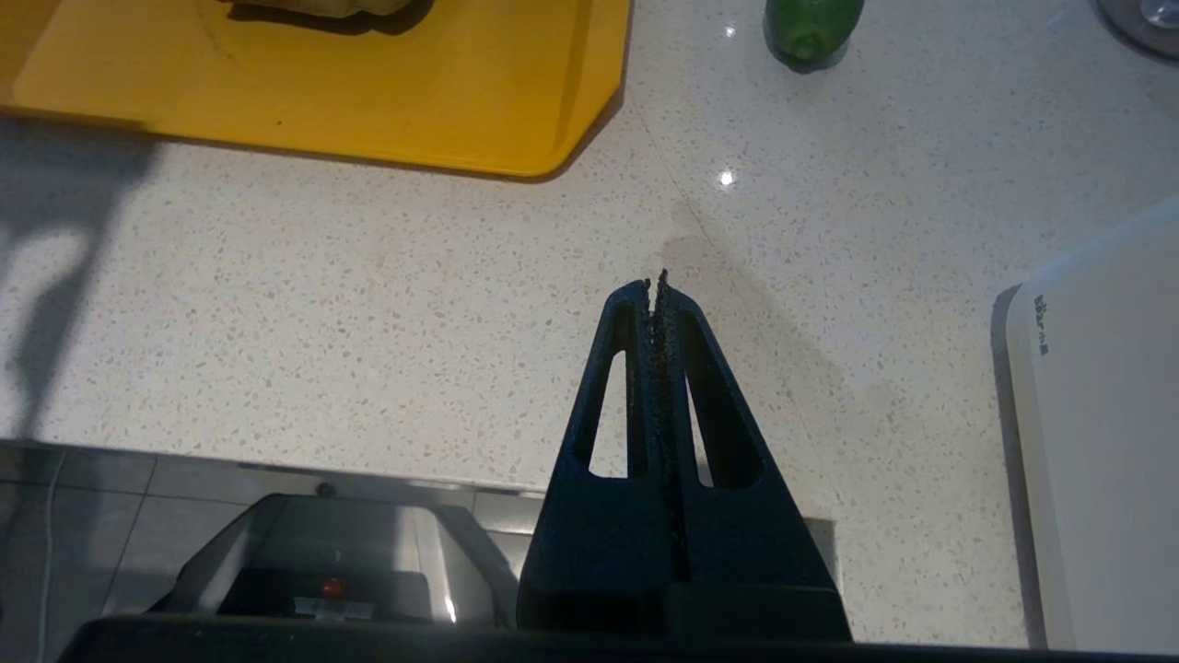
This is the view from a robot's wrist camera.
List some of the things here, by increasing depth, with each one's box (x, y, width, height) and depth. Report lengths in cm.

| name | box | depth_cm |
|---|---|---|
| white appliance | [1006, 196, 173, 458] | 27.4 |
| yellow tray | [0, 0, 630, 176] | 39.9 |

